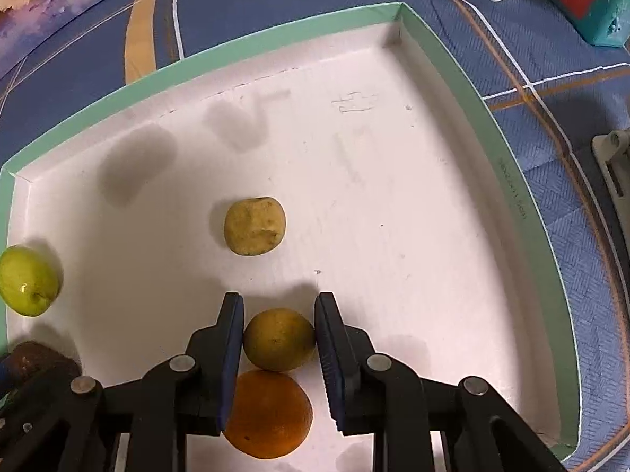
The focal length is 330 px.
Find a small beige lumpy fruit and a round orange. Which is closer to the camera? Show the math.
Small beige lumpy fruit: pixel (254, 226), depth ~ 12.5 cm
Round orange: pixel (268, 416), depth ~ 9.4 cm
Depths: 9.4 < 12.5
Closer to the camera: round orange
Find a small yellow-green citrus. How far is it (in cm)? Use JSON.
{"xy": [279, 340], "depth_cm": 10.8}
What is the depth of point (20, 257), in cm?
13.7
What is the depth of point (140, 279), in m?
0.15
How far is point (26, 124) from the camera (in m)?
0.23
